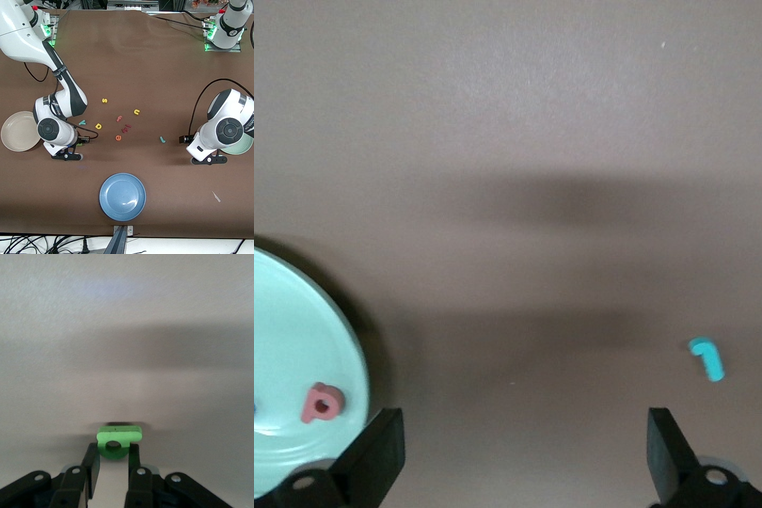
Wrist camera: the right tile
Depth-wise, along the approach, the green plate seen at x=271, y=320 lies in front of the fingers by 12.1 cm.
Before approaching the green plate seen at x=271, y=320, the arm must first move 18.5 cm to the left and 1.0 cm up.
